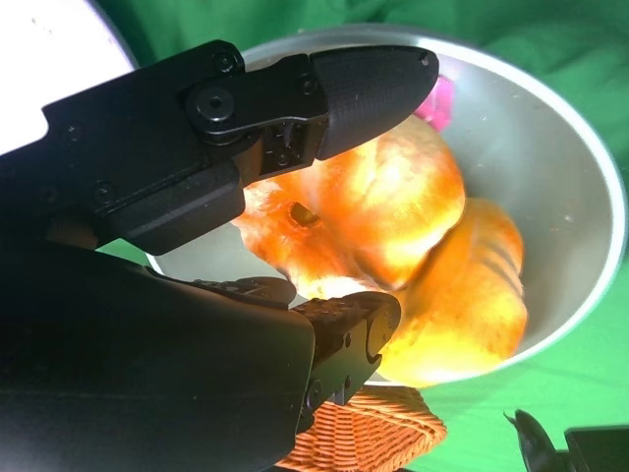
* **the surface at [28, 70] range from camera:** 0.227 m
* **real distance the surface at [28, 70] to the surface at [562, 403]:** 0.506 m
* **camera range to the surface at [566, 403]:** 0.365 m
* **direct distance the surface at [547, 76]–the surface at [466, 403]:** 0.330 m
* **estimated depth of the surface at [515, 47]:** 0.183 m
